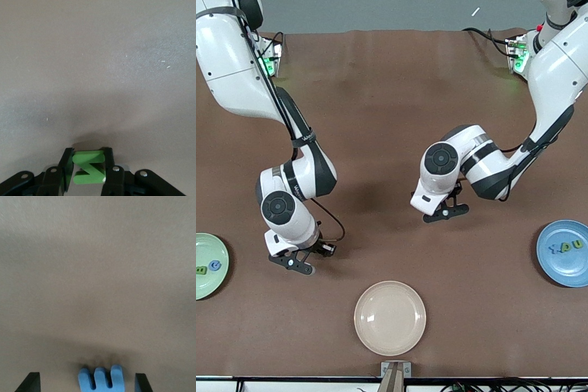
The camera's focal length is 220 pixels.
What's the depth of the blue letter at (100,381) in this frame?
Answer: 6.7 inches
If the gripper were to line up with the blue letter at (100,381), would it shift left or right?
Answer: right
